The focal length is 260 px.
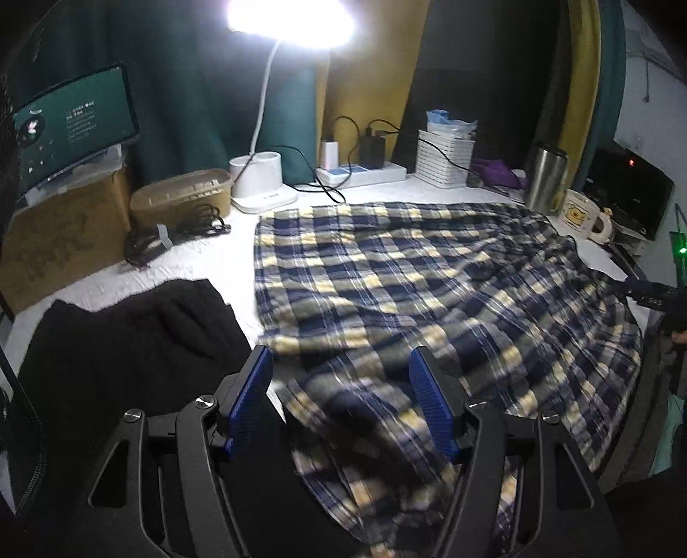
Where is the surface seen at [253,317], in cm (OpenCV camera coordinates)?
(-7.8, 2.8, 22.6)

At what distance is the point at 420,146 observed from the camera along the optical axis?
493mm

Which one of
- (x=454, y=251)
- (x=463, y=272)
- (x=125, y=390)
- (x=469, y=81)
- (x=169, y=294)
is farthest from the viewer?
(x=469, y=81)

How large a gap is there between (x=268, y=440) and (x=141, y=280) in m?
0.240

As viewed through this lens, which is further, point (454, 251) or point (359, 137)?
point (359, 137)

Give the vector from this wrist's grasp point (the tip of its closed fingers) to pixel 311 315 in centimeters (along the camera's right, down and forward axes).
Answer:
(-2.3, -1.1, 7.6)

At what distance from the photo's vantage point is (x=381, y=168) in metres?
0.496

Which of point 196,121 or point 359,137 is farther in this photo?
point 359,137

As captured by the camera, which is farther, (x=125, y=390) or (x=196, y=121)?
(x=196, y=121)

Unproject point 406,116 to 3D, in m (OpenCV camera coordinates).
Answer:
(0.141, -0.363, 0.463)

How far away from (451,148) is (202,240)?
1.555 ft

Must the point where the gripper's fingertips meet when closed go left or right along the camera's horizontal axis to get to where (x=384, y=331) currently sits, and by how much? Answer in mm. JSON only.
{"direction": "right", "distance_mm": 32}

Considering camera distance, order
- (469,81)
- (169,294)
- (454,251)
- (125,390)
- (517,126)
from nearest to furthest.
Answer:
(125,390) < (169,294) < (454,251) < (469,81) < (517,126)

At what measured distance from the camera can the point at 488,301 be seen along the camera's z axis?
222 millimetres

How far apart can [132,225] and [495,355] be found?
43.1cm

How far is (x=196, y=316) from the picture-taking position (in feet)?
0.649

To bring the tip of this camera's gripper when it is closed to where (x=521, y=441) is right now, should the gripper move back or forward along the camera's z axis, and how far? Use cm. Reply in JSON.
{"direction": "back", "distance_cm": 7.6}

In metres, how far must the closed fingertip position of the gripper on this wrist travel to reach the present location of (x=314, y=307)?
0.083

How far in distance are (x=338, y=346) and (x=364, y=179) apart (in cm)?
39.1

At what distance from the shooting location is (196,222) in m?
0.314

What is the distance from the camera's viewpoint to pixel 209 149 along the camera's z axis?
35.5 cm

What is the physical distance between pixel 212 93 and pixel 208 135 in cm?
7.4

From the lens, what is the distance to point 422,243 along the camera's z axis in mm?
316

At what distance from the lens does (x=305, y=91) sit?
1.035 ft

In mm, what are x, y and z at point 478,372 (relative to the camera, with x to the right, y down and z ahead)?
(100, 63, 165)

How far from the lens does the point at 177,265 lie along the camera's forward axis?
272 mm

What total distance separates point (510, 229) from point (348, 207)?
0.248 metres
